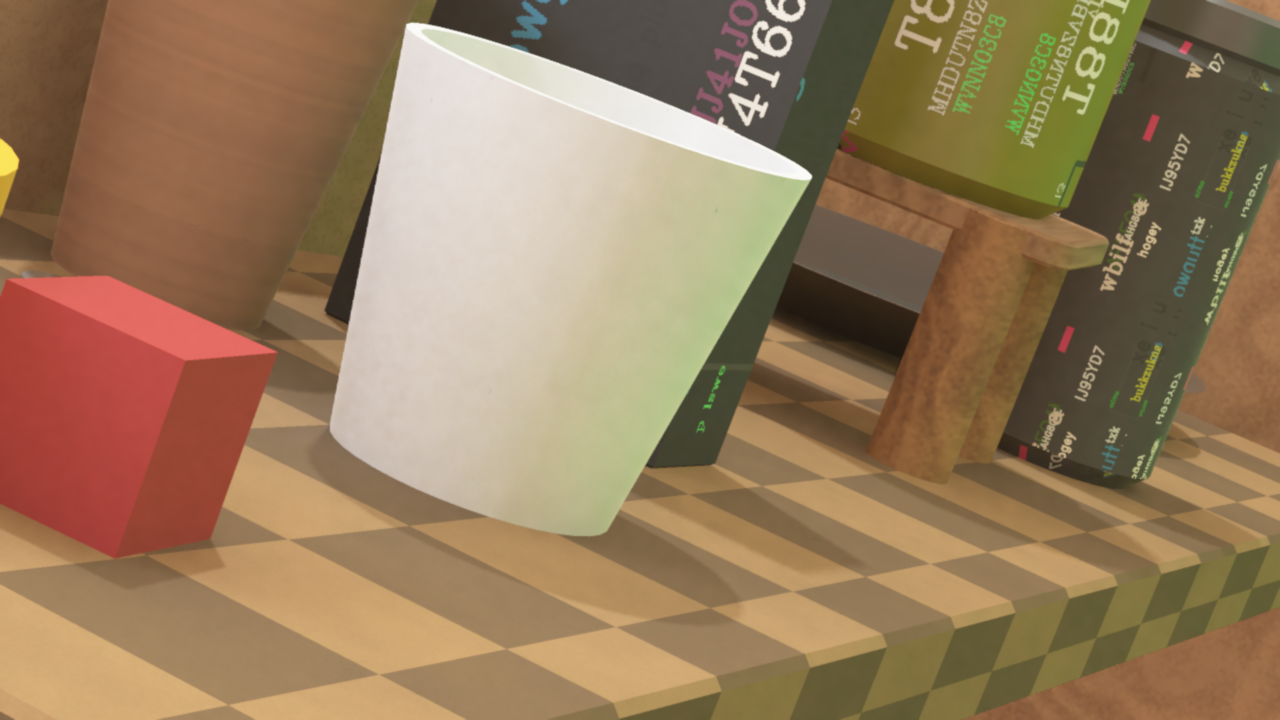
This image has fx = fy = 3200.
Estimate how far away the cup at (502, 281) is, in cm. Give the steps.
Actual size ~ 7.2 cm
Edges: (367, 231), (706, 358)
Size in the image = sqrt((706 - 367)**2 + (358 - 231)**2) = 362 px
Distance = focal length * actual size / size in the image = 3200 * 7.2 / 362 = 63.6 cm
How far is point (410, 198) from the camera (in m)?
0.621
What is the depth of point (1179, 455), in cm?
109.6
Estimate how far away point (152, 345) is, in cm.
49.9
